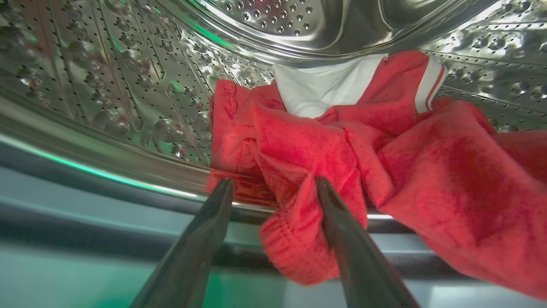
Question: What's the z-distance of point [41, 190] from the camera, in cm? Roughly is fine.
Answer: The camera sees point [41, 190] at a depth of 9 centimeters.

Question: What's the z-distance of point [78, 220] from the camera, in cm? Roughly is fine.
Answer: The camera sees point [78, 220] at a depth of 9 centimeters.

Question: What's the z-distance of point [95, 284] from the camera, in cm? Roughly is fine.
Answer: The camera sees point [95, 284] at a depth of 8 centimeters.

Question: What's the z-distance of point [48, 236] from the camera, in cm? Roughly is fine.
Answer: The camera sees point [48, 236] at a depth of 8 centimeters.

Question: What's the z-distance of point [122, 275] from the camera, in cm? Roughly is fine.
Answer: The camera sees point [122, 275] at a depth of 9 centimeters.

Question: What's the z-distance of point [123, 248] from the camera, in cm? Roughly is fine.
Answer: The camera sees point [123, 248] at a depth of 9 centimeters.

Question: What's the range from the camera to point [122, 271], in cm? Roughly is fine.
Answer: In camera coordinates, point [122, 271] has a depth of 9 centimeters.

